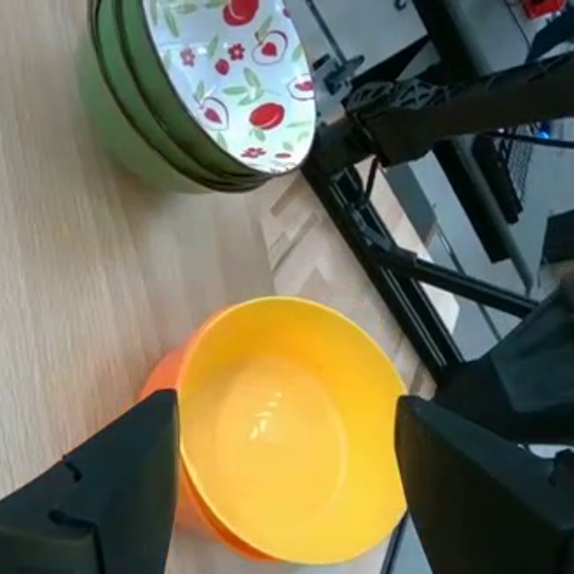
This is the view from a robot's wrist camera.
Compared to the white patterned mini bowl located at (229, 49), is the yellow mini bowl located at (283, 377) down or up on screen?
down

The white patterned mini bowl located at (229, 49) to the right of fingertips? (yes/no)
no

